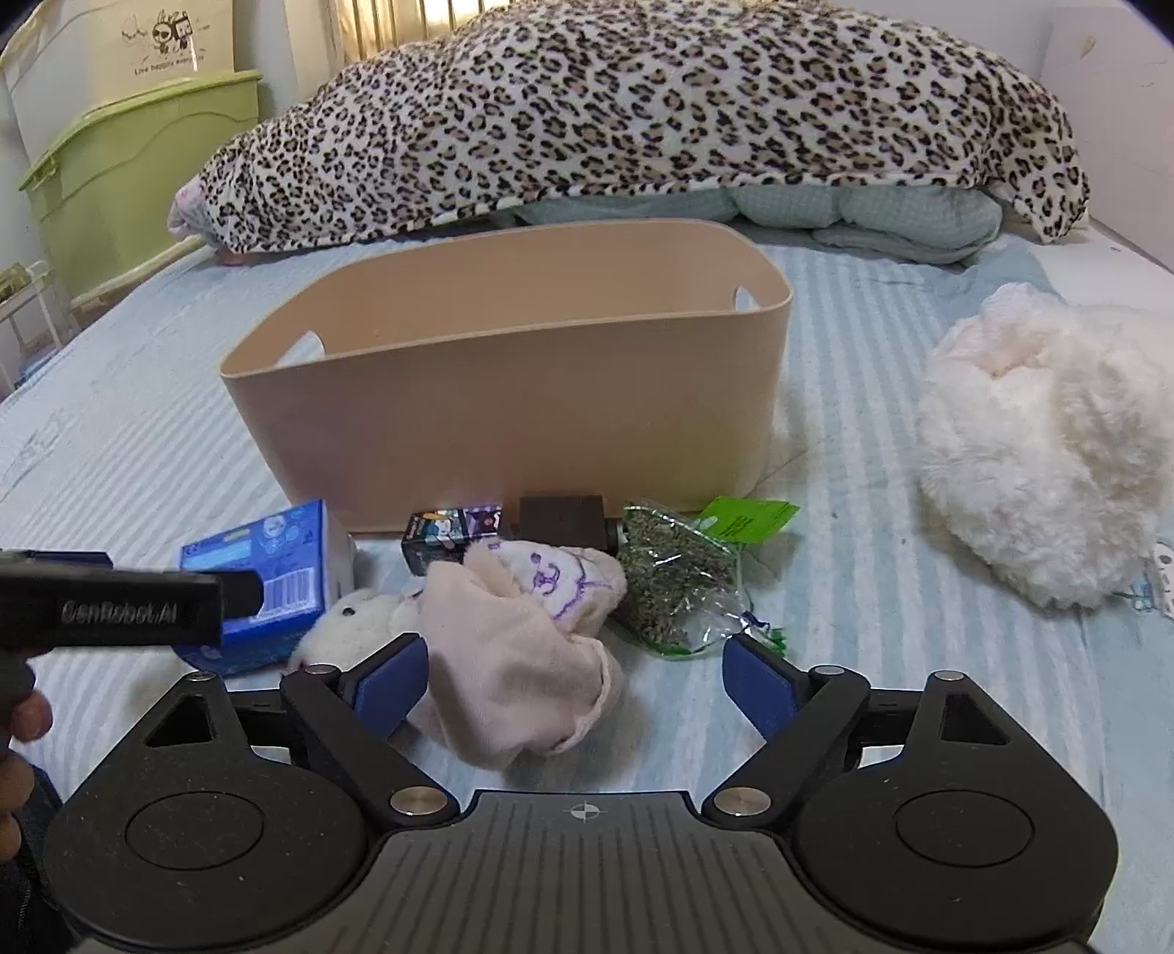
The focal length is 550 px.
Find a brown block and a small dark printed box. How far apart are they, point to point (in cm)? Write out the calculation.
Brown block: at (562, 522), depth: about 25.2 cm
Small dark printed box: at (452, 536), depth: about 25.7 cm
Gap in the image plane: about 5.3 cm
Depth gap = 25.7 - 25.2 = 0.5 cm
Straight-line distance = sqrt(gap in the image plane^2 + depth gap^2) = sqrt(5.3^2 + 0.5^2) = 5.3 cm
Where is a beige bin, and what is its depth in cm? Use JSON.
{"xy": [507, 412], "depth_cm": 23.3}
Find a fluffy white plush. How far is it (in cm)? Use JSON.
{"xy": [1043, 448], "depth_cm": 19.3}
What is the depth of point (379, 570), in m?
0.279
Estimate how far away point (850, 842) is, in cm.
4.7
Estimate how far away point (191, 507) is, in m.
0.330
